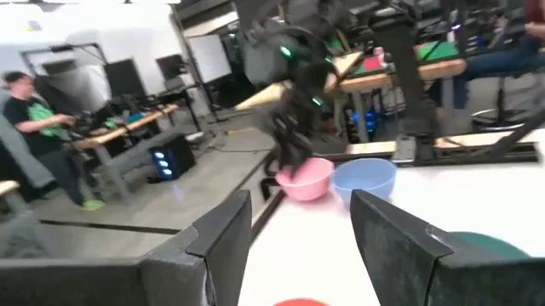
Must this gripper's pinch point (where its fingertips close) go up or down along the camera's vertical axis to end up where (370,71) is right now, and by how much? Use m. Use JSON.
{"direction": "up", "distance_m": 0.664}

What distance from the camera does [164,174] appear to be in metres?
3.479

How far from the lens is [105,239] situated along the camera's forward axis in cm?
259.6

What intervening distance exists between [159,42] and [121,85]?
1.299m

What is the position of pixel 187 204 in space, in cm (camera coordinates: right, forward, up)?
(-89.6, 282.6, -49.7)

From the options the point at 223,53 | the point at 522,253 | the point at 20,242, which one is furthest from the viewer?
the point at 223,53

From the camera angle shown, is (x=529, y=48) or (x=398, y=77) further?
(x=529, y=48)

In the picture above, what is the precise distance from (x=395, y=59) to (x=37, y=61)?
4.363 m

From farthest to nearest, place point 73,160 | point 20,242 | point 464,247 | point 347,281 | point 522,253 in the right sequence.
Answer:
point 73,160, point 20,242, point 347,281, point 522,253, point 464,247

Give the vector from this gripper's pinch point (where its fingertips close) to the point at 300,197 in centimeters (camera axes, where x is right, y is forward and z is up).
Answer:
(5.6, 62.4, -9.1)

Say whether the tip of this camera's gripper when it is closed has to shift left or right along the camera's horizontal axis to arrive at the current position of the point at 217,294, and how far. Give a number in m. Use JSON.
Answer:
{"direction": "left", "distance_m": 0.024}

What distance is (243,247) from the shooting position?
3.60 inches

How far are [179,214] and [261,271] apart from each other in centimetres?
230.3

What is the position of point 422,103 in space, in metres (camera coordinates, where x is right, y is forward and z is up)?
(0.346, 0.642, 0.124)

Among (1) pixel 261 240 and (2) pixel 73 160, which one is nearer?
(1) pixel 261 240

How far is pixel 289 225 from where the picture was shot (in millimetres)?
682

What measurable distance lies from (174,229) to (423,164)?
2.212 m

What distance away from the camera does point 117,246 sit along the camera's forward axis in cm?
241.5

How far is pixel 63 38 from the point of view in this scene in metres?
3.701

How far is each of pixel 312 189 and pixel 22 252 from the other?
2.984m

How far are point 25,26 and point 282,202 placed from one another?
450.0 cm

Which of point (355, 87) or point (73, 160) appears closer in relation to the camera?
point (355, 87)

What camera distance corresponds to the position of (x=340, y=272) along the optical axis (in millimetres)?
513

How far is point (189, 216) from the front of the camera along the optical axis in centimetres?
257.1

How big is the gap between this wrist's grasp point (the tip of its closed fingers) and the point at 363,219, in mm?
26

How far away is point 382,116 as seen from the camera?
2.837 meters

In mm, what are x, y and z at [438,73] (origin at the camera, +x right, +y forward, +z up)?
(1013, 1700, 514)
